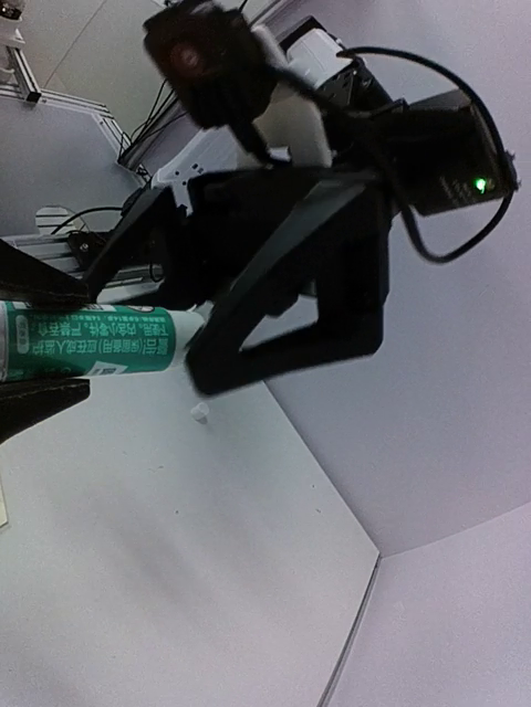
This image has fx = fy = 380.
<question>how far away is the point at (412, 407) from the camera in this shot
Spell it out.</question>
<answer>Sixty-four centimetres</answer>
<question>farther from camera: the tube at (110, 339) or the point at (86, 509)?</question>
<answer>The point at (86, 509)</answer>
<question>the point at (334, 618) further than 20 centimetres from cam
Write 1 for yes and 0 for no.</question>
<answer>1</answer>
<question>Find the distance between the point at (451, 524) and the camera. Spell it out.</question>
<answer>Sixty-five centimetres</answer>
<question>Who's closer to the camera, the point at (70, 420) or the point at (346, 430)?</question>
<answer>The point at (70, 420)</answer>
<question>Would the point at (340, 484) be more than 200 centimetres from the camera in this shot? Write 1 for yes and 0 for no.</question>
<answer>0</answer>
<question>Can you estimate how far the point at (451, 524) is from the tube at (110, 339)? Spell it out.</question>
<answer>Seventy-nine centimetres</answer>
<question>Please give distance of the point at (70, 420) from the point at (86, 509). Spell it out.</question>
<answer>Eleven centimetres</answer>
